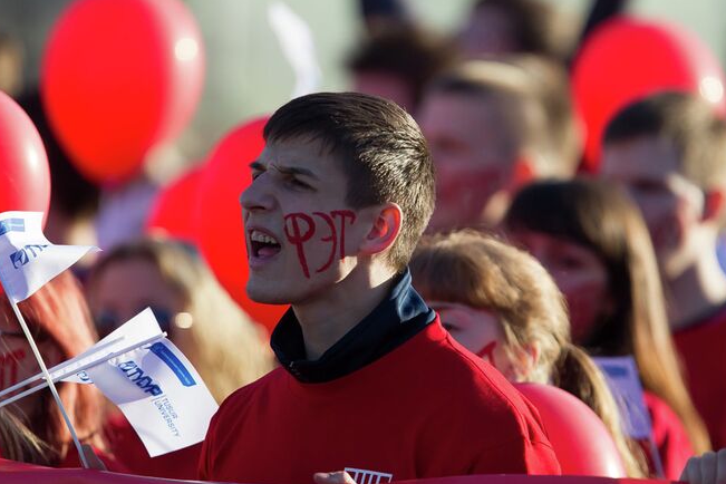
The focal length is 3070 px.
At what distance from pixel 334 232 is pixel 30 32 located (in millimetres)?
26605

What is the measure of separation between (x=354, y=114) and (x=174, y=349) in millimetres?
574

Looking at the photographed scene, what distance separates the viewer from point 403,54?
605 inches

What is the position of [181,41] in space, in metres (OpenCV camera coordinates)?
(-0.80, -0.88, 13.52)

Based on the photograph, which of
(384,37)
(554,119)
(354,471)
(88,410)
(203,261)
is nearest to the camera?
(354,471)

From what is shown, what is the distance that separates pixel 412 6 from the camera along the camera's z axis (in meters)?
18.5

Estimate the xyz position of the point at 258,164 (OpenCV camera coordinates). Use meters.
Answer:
(-0.20, -0.15, 5.90)

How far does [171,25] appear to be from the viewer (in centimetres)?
1345

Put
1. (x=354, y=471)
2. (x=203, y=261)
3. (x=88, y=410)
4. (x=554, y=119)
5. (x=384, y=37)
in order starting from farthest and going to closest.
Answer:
(x=384, y=37)
(x=554, y=119)
(x=203, y=261)
(x=88, y=410)
(x=354, y=471)

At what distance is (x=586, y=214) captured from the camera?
9383 mm

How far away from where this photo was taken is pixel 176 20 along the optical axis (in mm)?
13571

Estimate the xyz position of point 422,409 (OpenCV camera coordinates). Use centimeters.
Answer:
(11, 31, 560)

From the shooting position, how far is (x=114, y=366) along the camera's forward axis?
577 cm

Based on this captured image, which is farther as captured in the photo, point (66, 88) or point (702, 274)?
point (66, 88)

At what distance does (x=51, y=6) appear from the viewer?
3241 cm

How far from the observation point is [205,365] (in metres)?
9.81

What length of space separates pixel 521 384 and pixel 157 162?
7.85 m

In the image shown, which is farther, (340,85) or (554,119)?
(340,85)

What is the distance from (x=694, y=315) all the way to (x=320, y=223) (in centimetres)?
488

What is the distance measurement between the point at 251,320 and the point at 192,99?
3.79m

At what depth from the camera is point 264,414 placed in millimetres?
5957

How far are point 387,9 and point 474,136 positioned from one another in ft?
20.2

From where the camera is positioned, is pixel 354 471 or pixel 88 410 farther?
pixel 88 410
